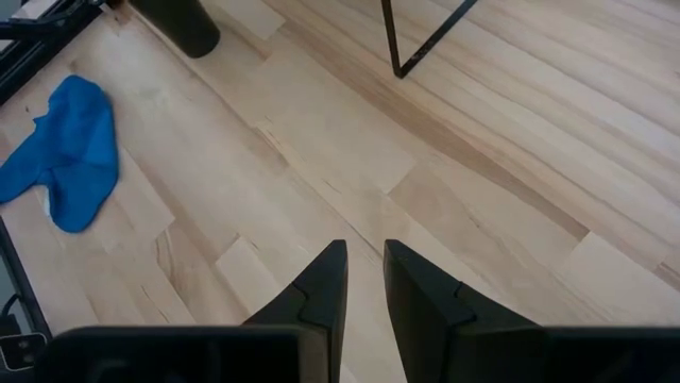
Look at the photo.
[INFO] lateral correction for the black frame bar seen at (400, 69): right
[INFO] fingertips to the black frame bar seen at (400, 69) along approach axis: 31.4 cm
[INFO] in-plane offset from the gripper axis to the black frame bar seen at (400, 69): right by 5.7 cm, up by 5.0 cm
